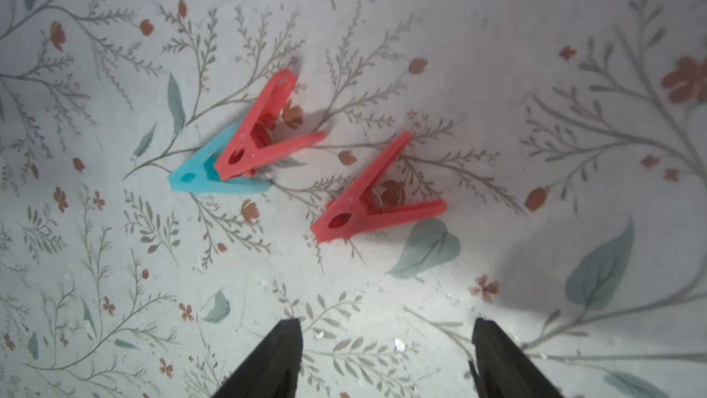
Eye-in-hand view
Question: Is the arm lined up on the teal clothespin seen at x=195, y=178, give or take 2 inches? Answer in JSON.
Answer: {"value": false}

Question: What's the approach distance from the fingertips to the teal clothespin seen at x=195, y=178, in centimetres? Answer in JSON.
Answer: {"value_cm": 6}

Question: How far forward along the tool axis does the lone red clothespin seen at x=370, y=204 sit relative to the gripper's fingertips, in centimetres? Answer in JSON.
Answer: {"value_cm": 3}

